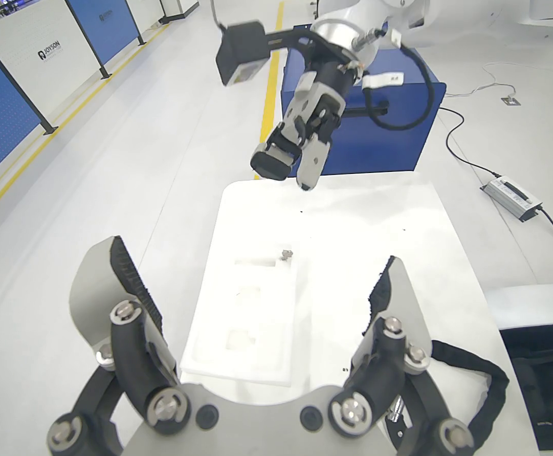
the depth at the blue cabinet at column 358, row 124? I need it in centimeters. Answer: 70.0
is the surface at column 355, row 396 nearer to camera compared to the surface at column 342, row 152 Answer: yes
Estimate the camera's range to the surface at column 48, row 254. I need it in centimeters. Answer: 146.4
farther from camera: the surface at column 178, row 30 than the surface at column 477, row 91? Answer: yes
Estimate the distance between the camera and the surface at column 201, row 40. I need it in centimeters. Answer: 393.1
